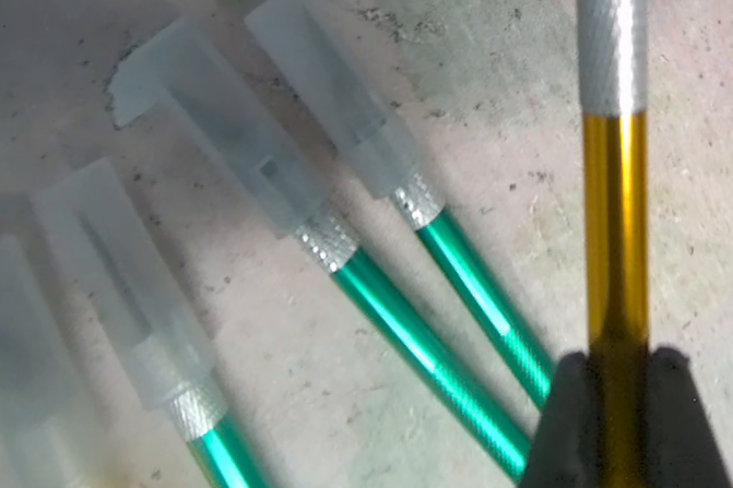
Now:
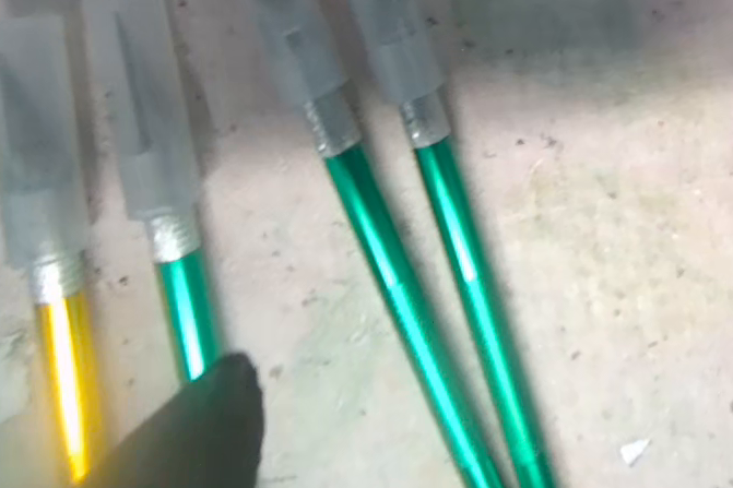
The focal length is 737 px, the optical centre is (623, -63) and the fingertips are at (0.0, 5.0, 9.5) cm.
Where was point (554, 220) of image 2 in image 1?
[564, 247]
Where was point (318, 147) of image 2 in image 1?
[321, 265]
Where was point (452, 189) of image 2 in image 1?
[463, 255]
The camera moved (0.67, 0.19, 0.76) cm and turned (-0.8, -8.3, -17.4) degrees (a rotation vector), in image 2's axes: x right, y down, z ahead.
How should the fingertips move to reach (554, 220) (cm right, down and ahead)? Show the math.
Match in image 1: (564, 247)
Lens distortion: small, but non-square pixels can throw off triangulation
Depth by eye ≈ 15.0 cm
Right of the camera ≈ -1.4 cm
Down from the camera ≈ 5.4 cm
Offset = (right, down, depth) - fingertips = (-1.4, 5.4, 15.0) - (0.0, 5.0, 9.5) = (-1.4, 0.4, 5.5) cm
Between the fingers? no
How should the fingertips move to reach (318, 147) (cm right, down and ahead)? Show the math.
Match in image 1: (321, 265)
Lens distortion: small, but non-square pixels can throw off triangulation
Depth by eye ≈ 13.6 cm
Right of the camera ≈ -5.6 cm
Down from the camera ≈ 3.6 cm
Offset = (right, down, depth) - fingertips = (-5.6, 3.6, 13.6) - (0.0, 5.0, 9.5) = (-5.6, -1.4, 4.1) cm
Between the fingers? no
